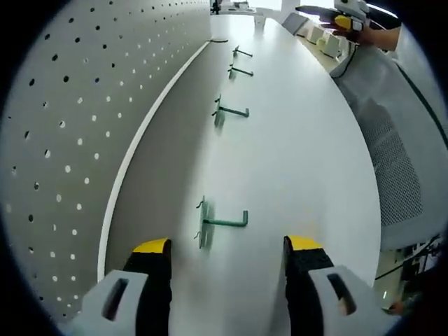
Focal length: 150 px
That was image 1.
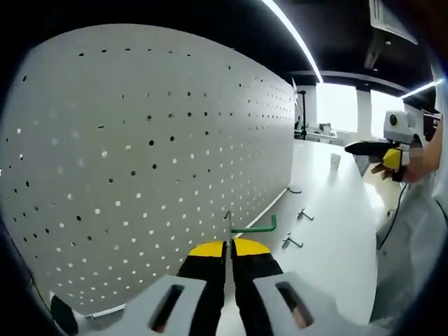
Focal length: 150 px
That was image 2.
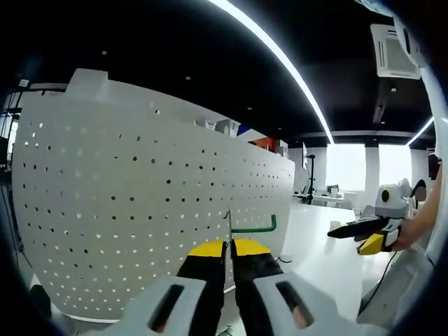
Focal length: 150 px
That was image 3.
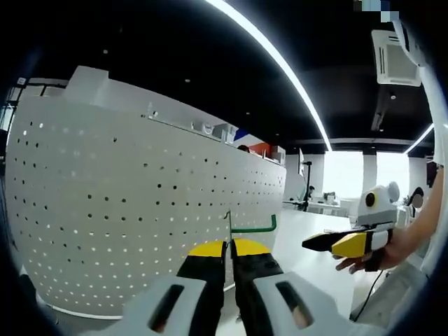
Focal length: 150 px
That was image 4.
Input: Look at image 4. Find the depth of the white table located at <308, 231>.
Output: 89.8 centimetres.
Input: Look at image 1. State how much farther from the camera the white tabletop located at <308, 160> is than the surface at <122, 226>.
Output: 3.1 centimetres.
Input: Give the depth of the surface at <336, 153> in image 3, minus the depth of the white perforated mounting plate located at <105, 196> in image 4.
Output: 426.4 centimetres.
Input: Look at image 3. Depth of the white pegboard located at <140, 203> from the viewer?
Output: 16.8 centimetres.
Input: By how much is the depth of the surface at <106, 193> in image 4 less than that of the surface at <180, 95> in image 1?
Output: 6.0 centimetres.
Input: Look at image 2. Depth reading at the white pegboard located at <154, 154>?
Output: 14.4 centimetres.
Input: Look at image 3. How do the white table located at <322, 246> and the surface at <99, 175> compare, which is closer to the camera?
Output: The surface at <99, 175>.
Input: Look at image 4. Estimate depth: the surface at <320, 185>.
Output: 460.8 centimetres.
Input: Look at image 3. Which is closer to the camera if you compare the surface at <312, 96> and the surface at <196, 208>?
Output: The surface at <196, 208>.
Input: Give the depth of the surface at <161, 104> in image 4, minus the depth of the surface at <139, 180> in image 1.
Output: 230.4 centimetres.
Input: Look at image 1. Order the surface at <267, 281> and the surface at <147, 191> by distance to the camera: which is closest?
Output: The surface at <267, 281>.
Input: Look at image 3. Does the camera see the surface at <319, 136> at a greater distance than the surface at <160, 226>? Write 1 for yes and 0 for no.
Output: 1
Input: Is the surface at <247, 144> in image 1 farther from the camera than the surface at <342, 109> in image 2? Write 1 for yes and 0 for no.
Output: 0
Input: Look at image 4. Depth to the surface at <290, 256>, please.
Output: 52.7 centimetres.
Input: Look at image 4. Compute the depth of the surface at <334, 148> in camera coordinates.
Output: 439.2 centimetres.
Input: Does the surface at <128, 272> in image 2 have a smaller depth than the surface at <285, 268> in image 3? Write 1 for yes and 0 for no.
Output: 1
